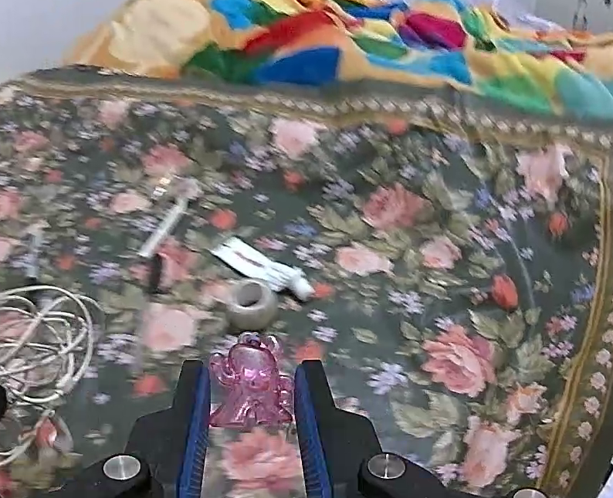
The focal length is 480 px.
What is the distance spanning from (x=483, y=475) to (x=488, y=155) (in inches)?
11.11

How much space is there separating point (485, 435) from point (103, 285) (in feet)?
1.12

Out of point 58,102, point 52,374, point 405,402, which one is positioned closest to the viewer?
point 405,402

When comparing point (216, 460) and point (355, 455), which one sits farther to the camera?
point (216, 460)

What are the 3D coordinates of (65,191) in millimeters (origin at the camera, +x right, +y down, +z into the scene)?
(-294, -73, 529)

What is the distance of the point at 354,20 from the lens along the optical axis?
2.698 ft

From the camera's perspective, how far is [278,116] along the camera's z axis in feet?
1.70

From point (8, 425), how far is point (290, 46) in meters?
0.57

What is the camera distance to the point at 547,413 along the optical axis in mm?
289

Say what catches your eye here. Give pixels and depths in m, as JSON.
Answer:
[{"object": "heaped colourful blanket", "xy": [336, 35], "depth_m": 0.602}, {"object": "white tube", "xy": [263, 269], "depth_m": 0.401}, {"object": "small pink translucent figurine", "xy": [248, 383], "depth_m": 0.120}]

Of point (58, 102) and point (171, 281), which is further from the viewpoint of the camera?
point (58, 102)

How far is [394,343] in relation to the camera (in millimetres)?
345

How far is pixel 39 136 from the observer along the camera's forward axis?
615 millimetres

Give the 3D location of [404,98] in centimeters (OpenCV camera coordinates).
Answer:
(10.5, -15.5, 47.2)

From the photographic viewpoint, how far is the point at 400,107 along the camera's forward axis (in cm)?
46.8

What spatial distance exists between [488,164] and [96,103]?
517 millimetres

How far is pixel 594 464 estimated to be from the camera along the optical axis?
0.26 metres

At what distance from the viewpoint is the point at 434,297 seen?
14.53 inches
